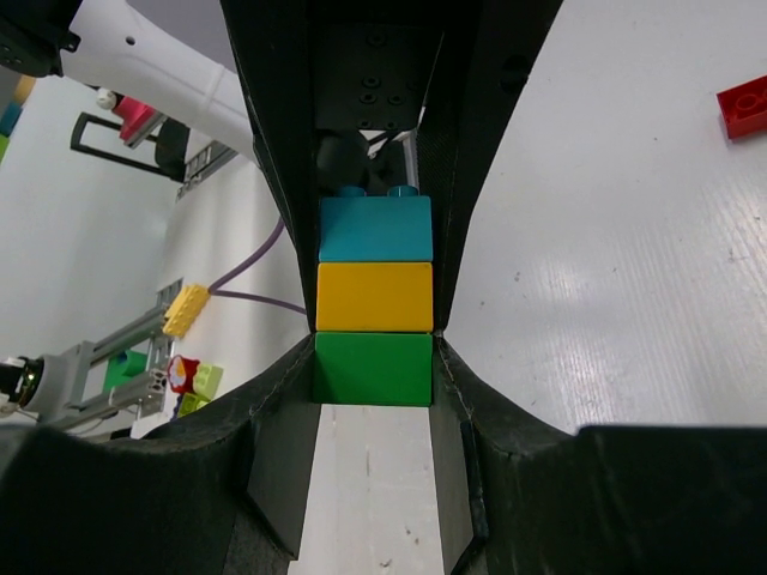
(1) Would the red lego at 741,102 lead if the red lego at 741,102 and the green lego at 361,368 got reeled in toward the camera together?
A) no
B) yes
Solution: A) no
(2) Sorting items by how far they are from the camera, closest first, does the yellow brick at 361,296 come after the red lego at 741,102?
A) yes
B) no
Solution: B) no
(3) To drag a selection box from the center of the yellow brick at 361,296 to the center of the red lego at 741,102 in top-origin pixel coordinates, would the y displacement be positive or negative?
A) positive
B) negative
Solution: B) negative
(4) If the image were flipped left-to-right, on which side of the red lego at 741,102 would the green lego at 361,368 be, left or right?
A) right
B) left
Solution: A) right
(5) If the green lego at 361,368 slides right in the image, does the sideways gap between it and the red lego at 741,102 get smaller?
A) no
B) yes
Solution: B) yes
